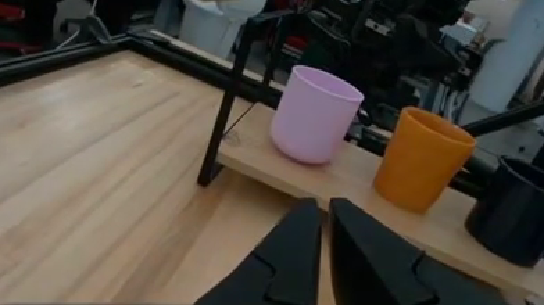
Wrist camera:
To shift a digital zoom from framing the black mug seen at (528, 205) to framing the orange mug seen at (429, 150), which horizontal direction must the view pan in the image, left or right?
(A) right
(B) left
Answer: (B) left
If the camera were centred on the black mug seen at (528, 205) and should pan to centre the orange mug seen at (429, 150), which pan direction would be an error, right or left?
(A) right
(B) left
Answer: (A) right
